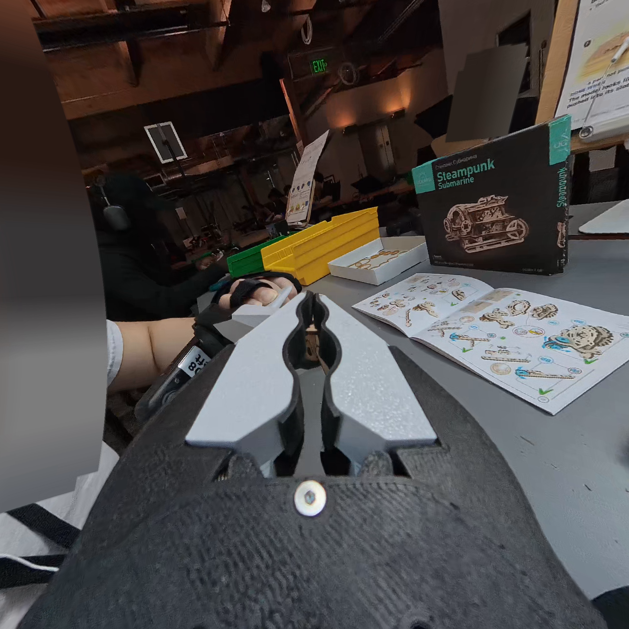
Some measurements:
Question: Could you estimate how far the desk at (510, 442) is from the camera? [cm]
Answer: 18 cm

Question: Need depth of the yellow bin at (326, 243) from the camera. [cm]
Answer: 65 cm

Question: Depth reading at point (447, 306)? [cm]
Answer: 34 cm

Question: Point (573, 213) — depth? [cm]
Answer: 48 cm

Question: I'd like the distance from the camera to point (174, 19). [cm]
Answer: 318 cm

